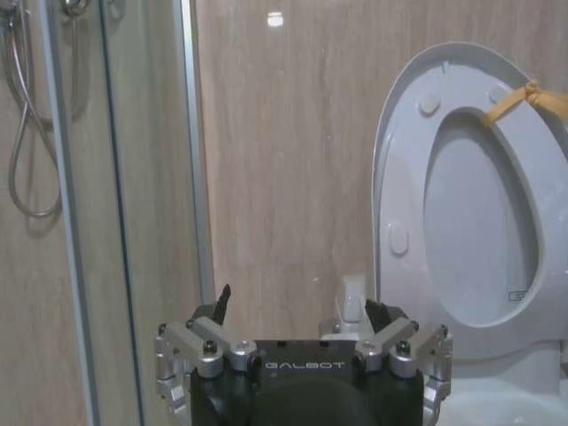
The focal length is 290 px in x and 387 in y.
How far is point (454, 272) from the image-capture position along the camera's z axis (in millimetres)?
584

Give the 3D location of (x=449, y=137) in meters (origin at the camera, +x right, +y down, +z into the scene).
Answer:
(0.334, -0.126, 0.587)

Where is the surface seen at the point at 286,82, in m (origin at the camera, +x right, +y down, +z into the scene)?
(-0.002, -0.290, 0.819)

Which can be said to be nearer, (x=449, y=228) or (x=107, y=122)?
(x=107, y=122)

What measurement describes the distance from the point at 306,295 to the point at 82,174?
0.622m

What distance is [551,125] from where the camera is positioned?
558mm

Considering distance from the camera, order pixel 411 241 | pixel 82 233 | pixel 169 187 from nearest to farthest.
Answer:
pixel 82 233 → pixel 411 241 → pixel 169 187

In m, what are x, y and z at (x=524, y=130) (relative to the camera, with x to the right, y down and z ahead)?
(0.457, -0.127, 0.549)

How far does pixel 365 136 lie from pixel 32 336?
1.113 metres

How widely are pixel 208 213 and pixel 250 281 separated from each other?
7.70 inches

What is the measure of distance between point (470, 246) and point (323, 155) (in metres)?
0.410

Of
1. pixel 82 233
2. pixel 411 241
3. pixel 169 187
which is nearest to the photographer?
pixel 82 233

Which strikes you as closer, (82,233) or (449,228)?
(82,233)

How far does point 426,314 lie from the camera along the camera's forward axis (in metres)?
0.501

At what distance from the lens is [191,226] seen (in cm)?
80.9

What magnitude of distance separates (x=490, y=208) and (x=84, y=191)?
719mm

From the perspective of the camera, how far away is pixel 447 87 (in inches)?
22.92

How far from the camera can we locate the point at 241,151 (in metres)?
0.829

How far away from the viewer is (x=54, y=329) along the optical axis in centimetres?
89.5

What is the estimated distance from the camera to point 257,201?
0.841 m

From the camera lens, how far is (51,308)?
890 mm

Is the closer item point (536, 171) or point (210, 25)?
point (536, 171)

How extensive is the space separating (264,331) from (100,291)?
50.8 centimetres
